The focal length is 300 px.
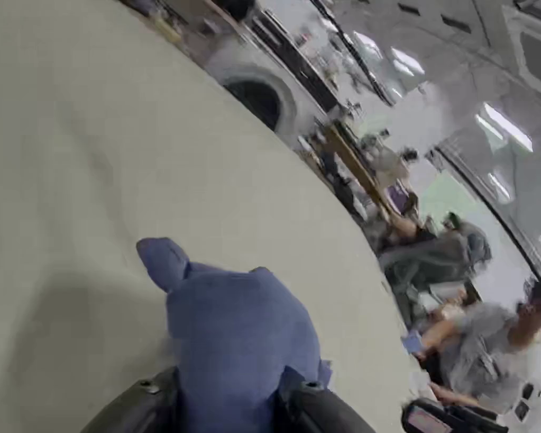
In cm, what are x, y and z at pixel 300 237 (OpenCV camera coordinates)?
(6.2, 4.3, 62.3)

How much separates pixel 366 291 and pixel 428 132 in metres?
6.815

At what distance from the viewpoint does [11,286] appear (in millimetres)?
123

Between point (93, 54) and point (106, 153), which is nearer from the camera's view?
point (106, 153)

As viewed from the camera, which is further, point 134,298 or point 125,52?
point 125,52

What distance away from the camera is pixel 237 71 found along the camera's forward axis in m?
1.167

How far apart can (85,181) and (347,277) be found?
0.685 meters

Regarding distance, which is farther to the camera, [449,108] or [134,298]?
[449,108]

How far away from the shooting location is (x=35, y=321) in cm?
12.5

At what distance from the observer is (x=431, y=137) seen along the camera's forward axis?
21.034ft

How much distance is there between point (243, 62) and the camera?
1142 millimetres

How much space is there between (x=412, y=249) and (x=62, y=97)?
1699 millimetres

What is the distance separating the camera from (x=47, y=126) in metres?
0.209

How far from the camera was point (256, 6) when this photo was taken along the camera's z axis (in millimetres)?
1033

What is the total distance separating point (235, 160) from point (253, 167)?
3.16 inches

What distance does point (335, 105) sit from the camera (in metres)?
1.376

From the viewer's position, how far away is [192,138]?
463 millimetres

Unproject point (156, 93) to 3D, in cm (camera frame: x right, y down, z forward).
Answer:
(-18.6, -21.1, 45.9)

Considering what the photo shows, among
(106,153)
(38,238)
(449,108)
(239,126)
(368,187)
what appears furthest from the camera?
(449,108)

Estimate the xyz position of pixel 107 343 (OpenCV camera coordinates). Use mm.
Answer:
(-101, 80, 158)

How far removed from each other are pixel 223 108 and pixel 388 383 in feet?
2.634

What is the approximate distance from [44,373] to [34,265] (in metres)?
0.067

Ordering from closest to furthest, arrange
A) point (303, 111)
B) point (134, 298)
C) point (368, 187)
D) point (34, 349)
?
point (34, 349), point (134, 298), point (303, 111), point (368, 187)
